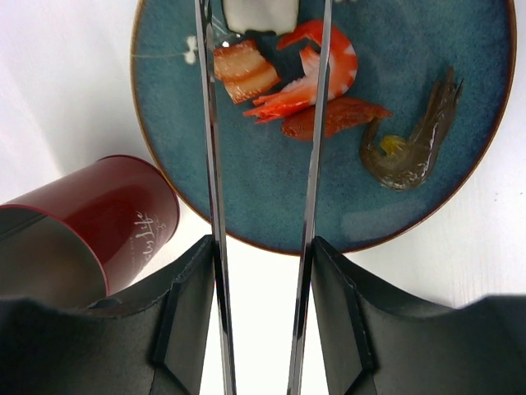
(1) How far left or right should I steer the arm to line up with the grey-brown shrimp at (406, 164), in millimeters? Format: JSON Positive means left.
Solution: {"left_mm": -88}
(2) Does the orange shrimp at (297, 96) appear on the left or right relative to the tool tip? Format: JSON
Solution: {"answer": "right"}
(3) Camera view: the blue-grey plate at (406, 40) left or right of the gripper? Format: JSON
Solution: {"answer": "right"}
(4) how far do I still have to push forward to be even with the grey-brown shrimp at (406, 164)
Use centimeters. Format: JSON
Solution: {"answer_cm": 6.3}
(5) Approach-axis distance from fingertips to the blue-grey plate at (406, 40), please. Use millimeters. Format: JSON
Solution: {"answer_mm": 105}
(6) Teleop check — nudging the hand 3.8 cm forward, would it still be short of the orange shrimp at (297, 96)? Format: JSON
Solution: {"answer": true}
